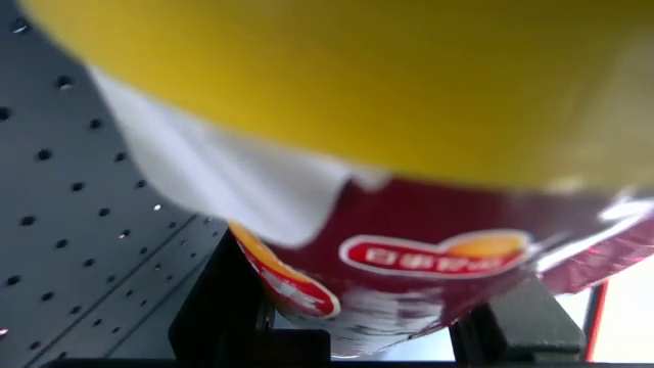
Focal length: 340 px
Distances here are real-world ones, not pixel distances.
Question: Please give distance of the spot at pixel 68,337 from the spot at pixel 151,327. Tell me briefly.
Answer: Around 58 mm, point to point.

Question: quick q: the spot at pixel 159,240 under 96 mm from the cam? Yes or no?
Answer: no

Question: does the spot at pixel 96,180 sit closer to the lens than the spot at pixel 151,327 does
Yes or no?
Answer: yes

